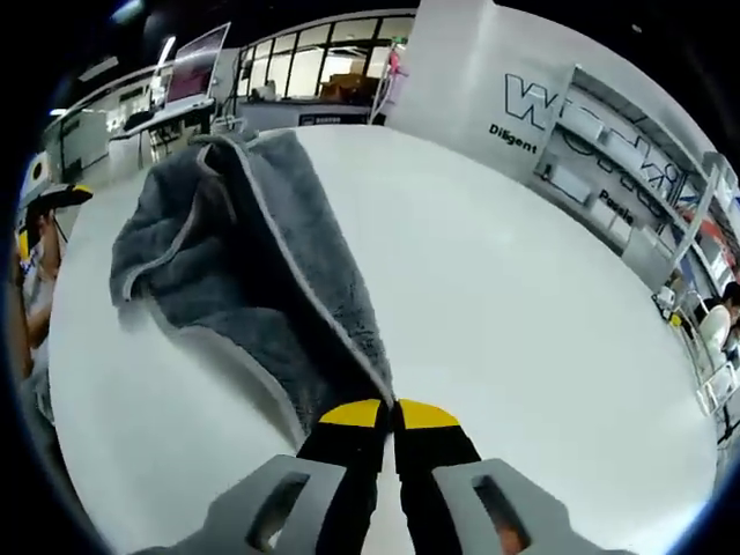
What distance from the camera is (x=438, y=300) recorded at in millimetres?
209

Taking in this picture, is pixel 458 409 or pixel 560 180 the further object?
pixel 560 180

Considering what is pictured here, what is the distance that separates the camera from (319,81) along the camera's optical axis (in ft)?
10.224

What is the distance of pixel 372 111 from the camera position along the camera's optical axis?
7.093ft

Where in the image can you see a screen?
[191, 81]

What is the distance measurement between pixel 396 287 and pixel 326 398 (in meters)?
0.113

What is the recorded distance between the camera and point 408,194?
14.32 inches

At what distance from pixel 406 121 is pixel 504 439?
278.4cm

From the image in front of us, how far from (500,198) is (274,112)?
7.625 ft

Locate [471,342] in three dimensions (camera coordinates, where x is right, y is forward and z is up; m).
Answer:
(0.070, 0.181, -0.044)

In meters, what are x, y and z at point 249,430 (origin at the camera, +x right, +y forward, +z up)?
(-0.073, 0.102, -0.078)

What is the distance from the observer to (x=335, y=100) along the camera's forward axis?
2092 millimetres

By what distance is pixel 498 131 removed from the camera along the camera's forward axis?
6.166 ft

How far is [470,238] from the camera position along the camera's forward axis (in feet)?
1.001

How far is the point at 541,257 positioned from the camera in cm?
33.0

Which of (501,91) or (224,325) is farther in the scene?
(501,91)

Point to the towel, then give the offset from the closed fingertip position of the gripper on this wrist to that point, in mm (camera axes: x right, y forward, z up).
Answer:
(243, 266), offset (-114, 32, 70)

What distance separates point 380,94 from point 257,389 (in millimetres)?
2849

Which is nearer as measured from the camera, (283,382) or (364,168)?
(283,382)
